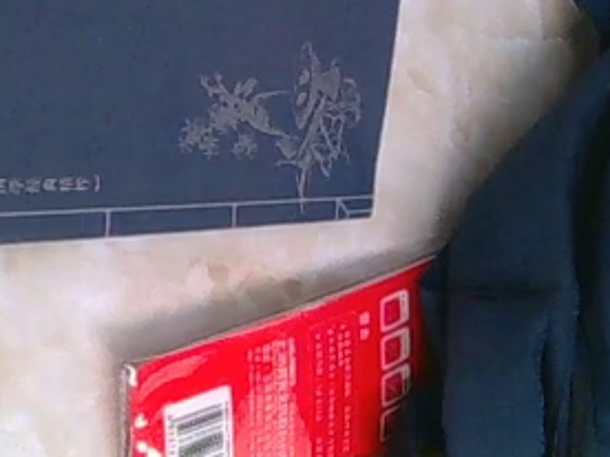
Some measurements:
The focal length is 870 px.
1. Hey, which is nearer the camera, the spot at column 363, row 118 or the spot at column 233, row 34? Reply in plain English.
Going with the spot at column 233, row 34.
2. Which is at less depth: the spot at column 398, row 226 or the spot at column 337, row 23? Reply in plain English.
The spot at column 337, row 23, I think.
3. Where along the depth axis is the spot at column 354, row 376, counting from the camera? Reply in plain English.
It's roughly 13.5 inches from the lens.
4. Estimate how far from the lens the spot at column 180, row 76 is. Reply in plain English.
Maybe 10.9 inches.
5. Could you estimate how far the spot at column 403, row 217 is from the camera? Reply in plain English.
Close to 14.5 inches.
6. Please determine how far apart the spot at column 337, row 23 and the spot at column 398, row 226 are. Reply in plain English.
My estimate is 3.8 inches.
